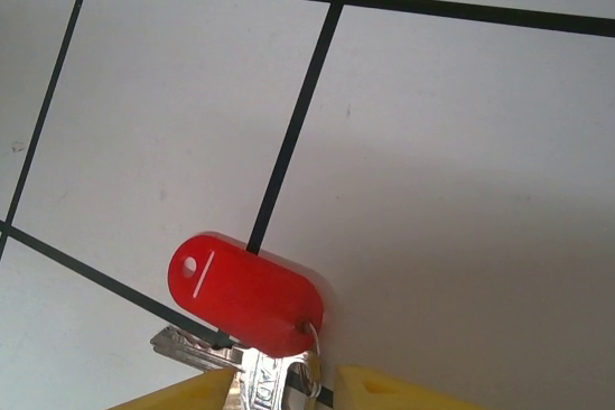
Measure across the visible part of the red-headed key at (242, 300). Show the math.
Actual size: about 2.1 cm
Edges: (228, 331), (262, 257)
Size in the image = sqrt((262 - 228)^2 + (331 - 257)^2) = 81 px
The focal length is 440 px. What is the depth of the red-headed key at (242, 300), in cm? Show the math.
Distance = focal length * actual size / size in the image = 440 * 2.1 / 81 = 11.4 cm
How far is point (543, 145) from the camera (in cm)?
9.6
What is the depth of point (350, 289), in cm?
11.0
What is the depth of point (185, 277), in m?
0.123
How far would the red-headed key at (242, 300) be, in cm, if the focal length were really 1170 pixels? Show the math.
Distance = focal length * actual size / size in the image = 1170 * 2.1 / 81 = 30.3 cm
